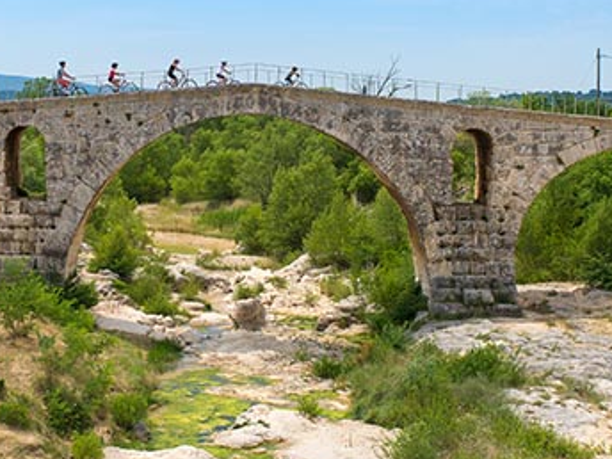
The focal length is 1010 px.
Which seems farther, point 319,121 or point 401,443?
point 319,121

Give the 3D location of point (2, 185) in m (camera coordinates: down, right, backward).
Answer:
(-1.36, -9.54, -31.15)

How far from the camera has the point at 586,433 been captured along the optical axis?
20498mm

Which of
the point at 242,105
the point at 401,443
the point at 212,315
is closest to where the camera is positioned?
the point at 401,443

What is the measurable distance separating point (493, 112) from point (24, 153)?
124ft

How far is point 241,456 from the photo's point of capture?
21.0m

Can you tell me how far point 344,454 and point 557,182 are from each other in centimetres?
2396

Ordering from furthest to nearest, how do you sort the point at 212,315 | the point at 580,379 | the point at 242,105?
1. the point at 212,315
2. the point at 242,105
3. the point at 580,379

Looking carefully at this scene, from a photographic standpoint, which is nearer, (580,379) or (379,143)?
(580,379)

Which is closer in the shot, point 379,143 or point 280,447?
point 280,447

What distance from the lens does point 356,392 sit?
25.4 m

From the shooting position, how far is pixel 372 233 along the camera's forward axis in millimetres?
41098

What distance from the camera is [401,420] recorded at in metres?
22.4

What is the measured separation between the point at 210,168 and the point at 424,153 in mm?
38086

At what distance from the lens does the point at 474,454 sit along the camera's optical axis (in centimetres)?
1825

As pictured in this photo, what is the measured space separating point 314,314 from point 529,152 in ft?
33.2

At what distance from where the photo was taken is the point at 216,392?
1023 inches

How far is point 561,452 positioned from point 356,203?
3756cm

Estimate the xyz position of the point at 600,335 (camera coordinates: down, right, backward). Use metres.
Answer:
(2.95, 8.23, -29.08)

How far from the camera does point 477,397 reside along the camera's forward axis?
22.3 metres

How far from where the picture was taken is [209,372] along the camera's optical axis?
28157 mm

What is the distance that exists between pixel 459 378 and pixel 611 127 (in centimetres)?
1262

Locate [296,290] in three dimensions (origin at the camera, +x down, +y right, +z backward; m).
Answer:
(2.50, -0.42, -41.44)
